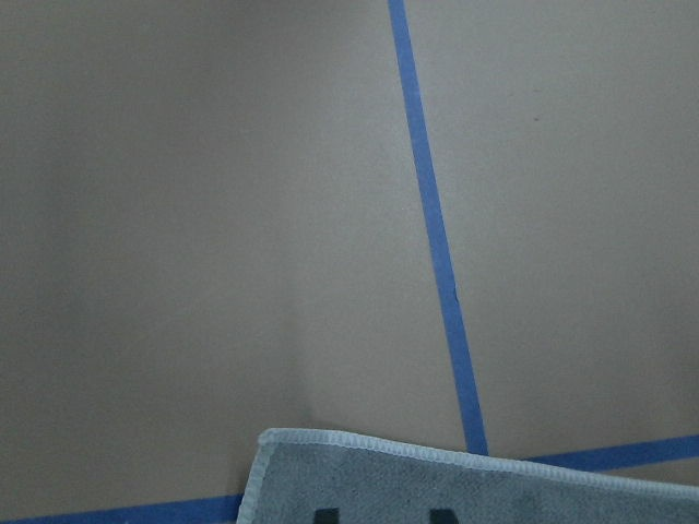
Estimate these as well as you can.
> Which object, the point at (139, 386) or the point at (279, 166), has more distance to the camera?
Of the pair the point at (139, 386) and the point at (279, 166), the one farther out is the point at (279, 166).
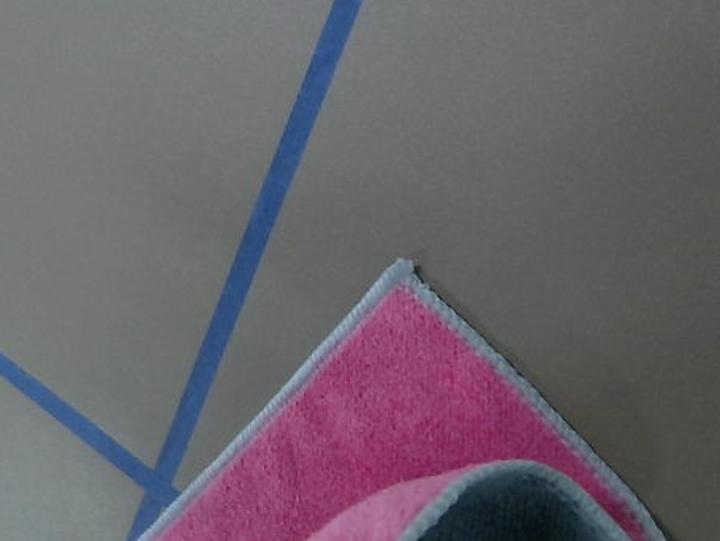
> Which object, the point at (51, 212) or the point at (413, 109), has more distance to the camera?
Of the pair the point at (51, 212) and the point at (413, 109), the one farther out is the point at (51, 212).
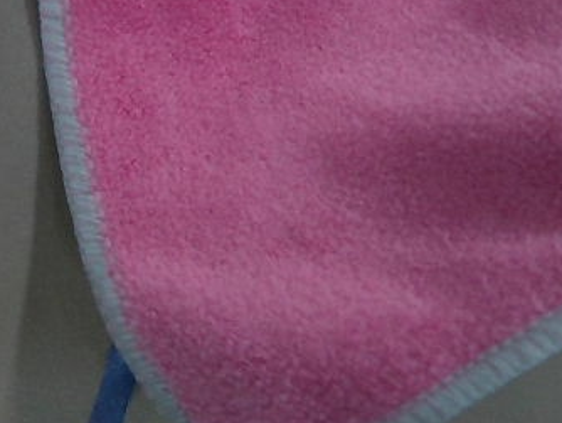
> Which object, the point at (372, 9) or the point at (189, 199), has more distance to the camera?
Of the pair the point at (372, 9) and the point at (189, 199), the one farther out is the point at (372, 9).
